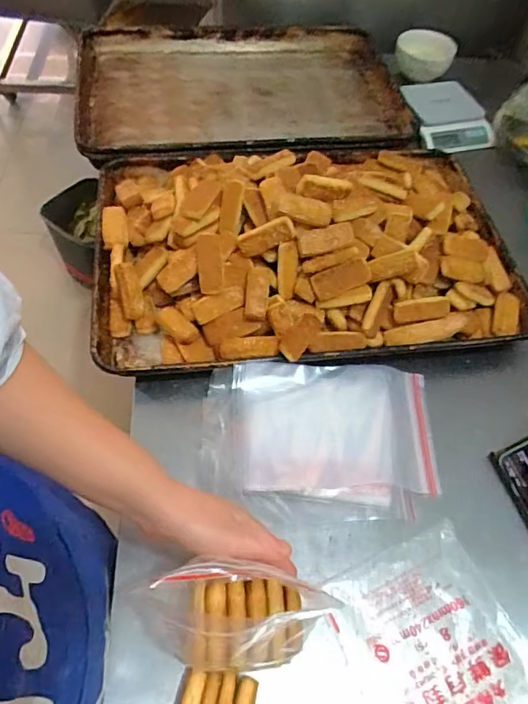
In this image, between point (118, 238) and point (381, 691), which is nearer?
point (381, 691)

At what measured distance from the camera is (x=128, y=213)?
71.8 cm

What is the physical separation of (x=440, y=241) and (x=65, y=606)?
613mm

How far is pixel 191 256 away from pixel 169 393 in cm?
17.9

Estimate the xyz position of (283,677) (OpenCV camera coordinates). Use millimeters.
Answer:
(19, 311, 470)

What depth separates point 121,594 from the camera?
0.492 meters

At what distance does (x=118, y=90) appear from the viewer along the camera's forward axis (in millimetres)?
978

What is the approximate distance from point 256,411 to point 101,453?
0.240m

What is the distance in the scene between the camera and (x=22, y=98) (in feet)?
7.102

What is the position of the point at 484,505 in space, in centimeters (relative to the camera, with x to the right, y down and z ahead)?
(25.7, 17.9, 57.6)

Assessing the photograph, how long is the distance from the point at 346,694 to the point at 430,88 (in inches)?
41.19

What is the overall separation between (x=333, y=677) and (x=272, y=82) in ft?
3.389

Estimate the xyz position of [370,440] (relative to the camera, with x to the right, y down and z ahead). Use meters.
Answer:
(0.128, 0.107, 0.592)

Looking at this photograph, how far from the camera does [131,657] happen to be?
472 mm

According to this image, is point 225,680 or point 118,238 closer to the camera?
point 225,680

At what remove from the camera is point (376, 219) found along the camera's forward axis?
26.56 inches

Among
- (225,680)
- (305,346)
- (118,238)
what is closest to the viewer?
(225,680)

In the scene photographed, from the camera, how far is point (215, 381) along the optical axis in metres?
0.618

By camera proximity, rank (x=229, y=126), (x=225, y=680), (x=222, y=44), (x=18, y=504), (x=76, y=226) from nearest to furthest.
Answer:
(x=18, y=504), (x=225, y=680), (x=229, y=126), (x=222, y=44), (x=76, y=226)

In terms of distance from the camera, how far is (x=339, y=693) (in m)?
0.468

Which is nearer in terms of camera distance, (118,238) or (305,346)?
(305,346)

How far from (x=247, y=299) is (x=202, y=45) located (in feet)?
2.505

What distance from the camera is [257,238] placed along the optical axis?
24.39 inches
